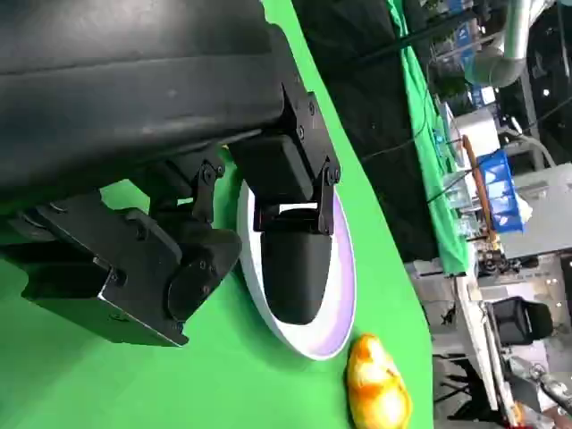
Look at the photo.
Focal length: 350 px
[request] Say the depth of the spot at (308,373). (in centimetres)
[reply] 30.1cm.
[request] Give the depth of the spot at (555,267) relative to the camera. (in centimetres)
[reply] 470.0cm.
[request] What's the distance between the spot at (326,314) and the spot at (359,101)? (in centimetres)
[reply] 65.3cm.
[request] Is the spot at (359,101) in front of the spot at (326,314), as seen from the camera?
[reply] No.
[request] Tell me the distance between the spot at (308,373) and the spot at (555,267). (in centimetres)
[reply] 568.6cm.
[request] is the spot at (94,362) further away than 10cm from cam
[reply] Yes.
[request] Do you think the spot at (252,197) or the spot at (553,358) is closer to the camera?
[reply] The spot at (252,197).
